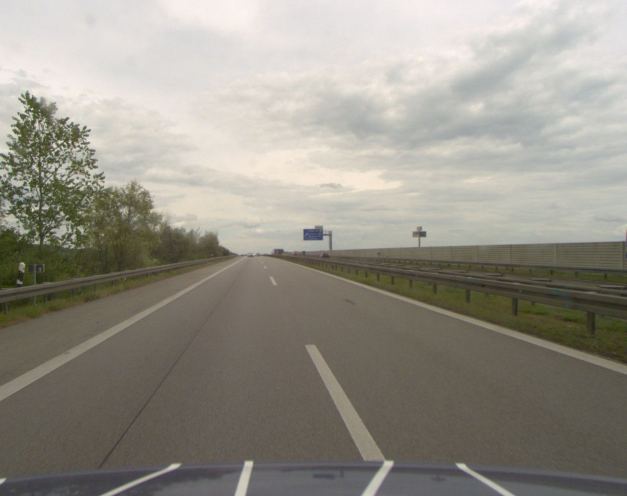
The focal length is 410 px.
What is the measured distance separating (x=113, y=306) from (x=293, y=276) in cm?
1262

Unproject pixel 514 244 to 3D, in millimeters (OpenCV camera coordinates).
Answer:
(15191, -236, 35344)

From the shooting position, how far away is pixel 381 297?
13.7 metres

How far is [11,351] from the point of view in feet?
21.4

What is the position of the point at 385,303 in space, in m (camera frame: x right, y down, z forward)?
(1.95, 1.60, 12.40)

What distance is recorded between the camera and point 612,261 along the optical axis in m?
26.4

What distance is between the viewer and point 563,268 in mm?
27456

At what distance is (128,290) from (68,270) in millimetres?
5531

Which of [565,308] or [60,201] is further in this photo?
[60,201]

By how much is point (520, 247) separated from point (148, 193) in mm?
28507

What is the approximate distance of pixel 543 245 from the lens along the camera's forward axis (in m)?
32.0

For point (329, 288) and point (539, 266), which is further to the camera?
point (539, 266)

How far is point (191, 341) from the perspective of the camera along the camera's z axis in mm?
7425

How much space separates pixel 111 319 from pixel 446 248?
136 feet

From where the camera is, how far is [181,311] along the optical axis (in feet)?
36.9

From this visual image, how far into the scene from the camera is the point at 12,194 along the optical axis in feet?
55.3

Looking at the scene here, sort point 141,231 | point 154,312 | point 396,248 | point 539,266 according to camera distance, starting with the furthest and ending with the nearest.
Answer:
point 396,248 → point 539,266 → point 141,231 → point 154,312

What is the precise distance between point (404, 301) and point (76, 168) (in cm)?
1655

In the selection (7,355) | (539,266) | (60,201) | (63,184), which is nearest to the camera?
(7,355)

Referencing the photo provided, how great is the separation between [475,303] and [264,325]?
5.97 meters

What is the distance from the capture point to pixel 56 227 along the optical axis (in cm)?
1850

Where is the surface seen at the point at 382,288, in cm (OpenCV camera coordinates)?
(245, 152, 1625)

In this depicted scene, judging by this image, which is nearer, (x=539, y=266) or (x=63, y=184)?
(x=63, y=184)
